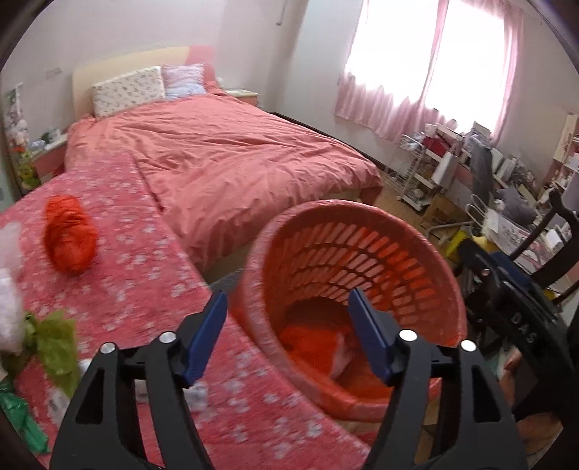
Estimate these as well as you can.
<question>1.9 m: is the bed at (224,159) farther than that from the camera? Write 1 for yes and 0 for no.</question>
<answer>0</answer>
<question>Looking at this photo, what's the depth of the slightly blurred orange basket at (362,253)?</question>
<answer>0.36 m</answer>
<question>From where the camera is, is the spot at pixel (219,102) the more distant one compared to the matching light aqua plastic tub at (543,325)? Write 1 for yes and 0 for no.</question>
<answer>I don't see the matching light aqua plastic tub anywhere in the frame.</answer>
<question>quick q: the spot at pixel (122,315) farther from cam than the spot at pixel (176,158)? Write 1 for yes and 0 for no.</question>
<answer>0</answer>
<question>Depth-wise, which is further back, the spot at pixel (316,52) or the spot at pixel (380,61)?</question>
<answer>The spot at pixel (316,52)</answer>
